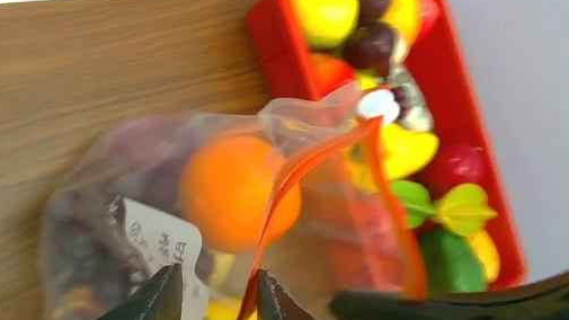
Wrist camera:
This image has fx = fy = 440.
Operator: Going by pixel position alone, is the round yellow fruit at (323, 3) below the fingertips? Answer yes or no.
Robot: No.
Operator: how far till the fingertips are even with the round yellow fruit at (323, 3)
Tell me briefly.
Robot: Roughly 33.1 cm.
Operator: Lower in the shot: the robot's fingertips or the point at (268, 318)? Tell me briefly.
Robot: In the shot, the point at (268, 318) appears lower than the robot's fingertips.
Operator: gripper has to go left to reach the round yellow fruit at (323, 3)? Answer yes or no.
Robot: no
